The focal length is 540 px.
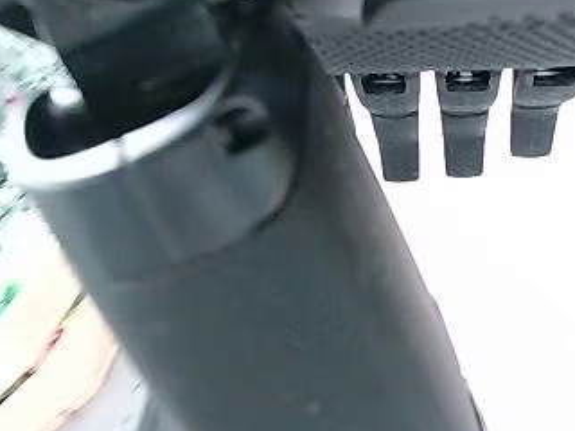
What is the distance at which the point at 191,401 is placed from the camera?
0.218 ft

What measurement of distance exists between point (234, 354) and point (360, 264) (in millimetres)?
17

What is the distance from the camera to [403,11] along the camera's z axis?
60mm

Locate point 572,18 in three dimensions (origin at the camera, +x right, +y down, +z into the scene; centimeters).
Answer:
(3.5, -2.4, 6.1)

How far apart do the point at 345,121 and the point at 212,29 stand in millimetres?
18

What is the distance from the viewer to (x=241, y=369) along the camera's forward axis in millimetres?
64

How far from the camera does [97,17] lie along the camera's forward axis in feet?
0.186

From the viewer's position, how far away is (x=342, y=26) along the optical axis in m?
0.070

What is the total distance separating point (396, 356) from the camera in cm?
6.6

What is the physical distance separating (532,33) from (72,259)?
0.212ft

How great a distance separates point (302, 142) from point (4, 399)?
2.642 feet

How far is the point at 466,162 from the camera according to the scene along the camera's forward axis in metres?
0.162

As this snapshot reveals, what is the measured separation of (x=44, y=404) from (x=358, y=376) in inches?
30.27

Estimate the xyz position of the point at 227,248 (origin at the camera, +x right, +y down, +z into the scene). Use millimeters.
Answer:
(-6, 3, 58)

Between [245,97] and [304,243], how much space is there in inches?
0.64

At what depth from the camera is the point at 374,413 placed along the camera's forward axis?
6.8cm

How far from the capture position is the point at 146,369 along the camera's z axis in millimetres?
66

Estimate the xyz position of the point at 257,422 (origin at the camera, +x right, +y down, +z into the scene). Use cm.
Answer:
(-0.3, 2.5, 6.7)
